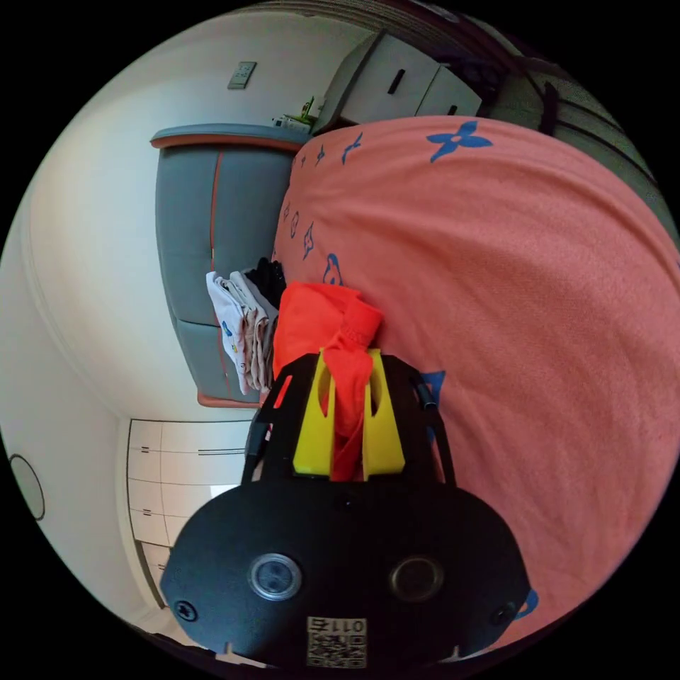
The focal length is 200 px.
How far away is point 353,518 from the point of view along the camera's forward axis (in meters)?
0.040

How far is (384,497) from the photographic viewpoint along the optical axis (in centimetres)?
4.4
